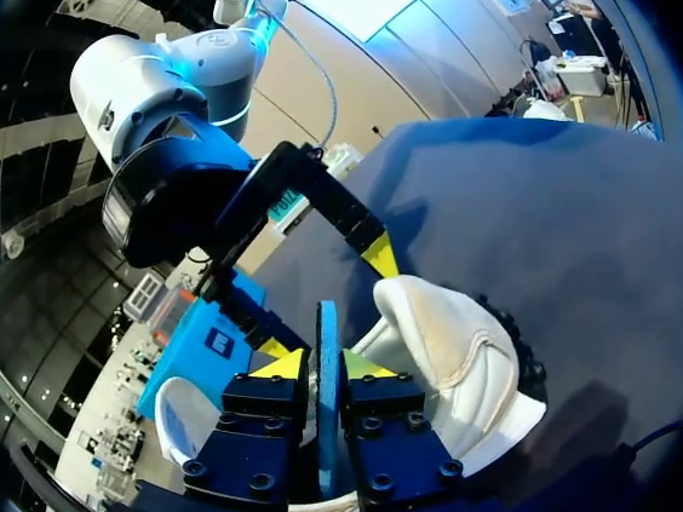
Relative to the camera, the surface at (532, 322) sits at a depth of 6 inches.
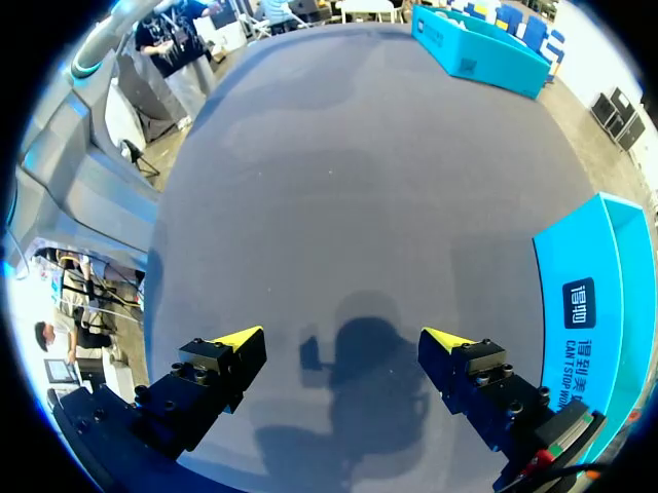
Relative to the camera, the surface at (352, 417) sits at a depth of 8 inches.
